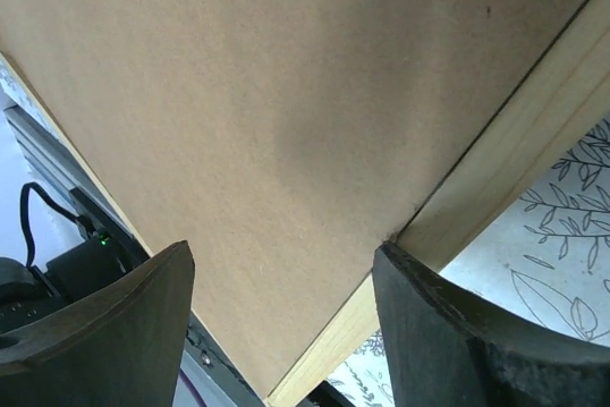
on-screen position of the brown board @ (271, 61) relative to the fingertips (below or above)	above
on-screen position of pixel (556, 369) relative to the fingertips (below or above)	below
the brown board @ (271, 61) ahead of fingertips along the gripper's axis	0.05 m
